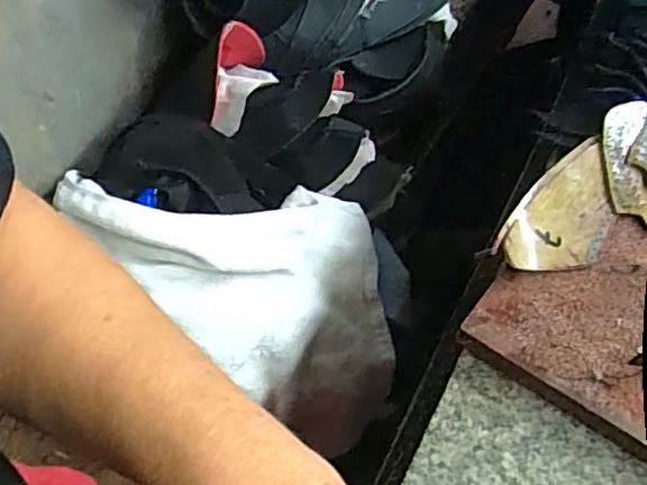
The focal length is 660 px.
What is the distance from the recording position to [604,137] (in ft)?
1.51

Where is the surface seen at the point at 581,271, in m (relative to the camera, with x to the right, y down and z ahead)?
(0.162, 0.018, 0.417)

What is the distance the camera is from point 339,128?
0.69 meters

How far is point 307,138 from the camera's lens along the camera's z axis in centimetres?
70.1

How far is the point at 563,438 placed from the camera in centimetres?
38.6

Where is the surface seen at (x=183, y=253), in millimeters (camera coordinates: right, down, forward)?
(-120, 9, 568)

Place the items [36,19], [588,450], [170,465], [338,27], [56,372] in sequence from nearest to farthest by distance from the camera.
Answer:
[170,465] → [56,372] → [588,450] → [36,19] → [338,27]

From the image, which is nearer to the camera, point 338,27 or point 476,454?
point 476,454

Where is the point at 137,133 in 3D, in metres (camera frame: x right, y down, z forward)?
(-0.188, -0.111, 0.669)

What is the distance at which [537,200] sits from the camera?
441 millimetres

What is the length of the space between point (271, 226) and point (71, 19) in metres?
0.33

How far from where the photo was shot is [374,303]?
2.157ft

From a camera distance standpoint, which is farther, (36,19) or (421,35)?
(421,35)

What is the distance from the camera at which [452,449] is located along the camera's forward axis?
1.261 ft

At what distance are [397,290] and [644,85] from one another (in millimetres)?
290

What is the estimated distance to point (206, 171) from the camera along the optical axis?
658 millimetres

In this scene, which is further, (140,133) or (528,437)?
(140,133)

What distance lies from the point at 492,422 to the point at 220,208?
31.2 cm

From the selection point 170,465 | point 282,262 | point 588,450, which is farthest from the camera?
point 282,262

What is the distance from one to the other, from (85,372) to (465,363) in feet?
0.81

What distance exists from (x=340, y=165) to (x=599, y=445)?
0.40 m

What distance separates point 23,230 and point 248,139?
45.7 centimetres

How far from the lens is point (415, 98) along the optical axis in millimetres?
788
